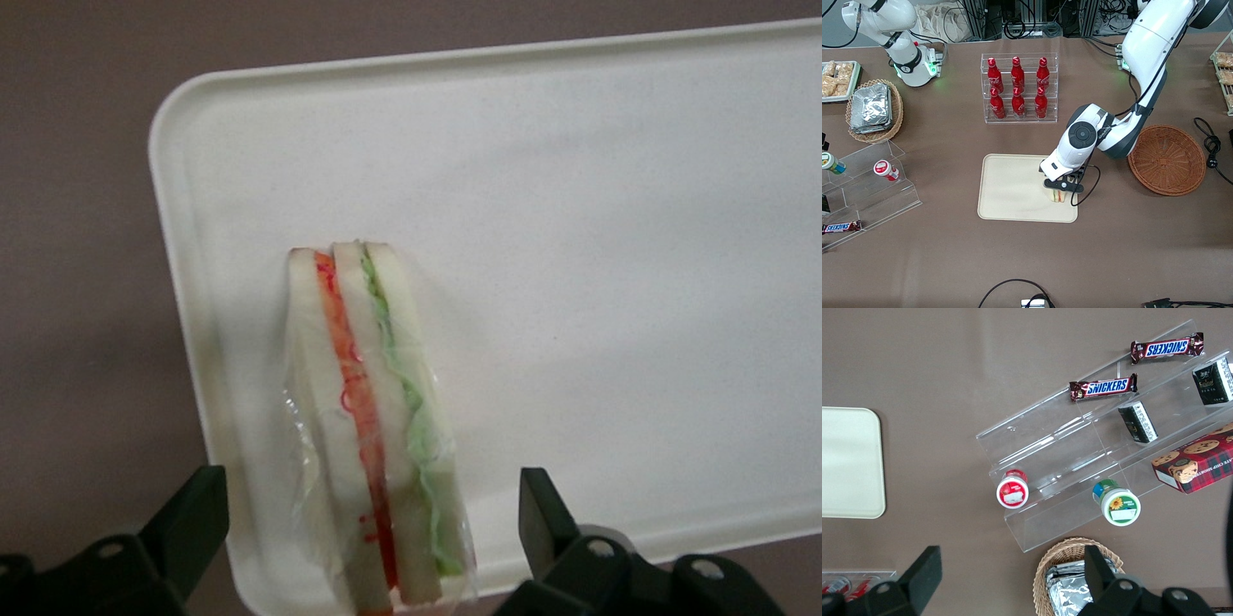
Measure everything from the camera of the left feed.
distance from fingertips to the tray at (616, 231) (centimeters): 16.8
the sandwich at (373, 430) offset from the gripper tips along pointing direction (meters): 0.011
